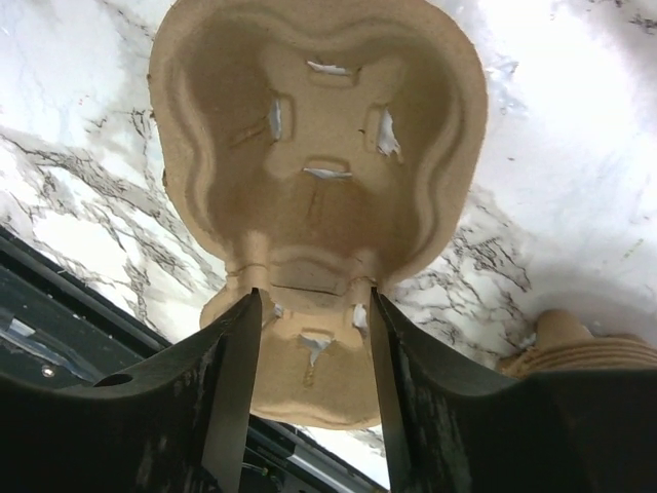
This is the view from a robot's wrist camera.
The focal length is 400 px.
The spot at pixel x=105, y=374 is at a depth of 313 mm.
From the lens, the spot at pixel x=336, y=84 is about 152 mm away.
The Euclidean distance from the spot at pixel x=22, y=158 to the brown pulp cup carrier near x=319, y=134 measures 156 mm.
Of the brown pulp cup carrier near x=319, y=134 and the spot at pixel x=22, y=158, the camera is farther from the spot at pixel x=22, y=158.
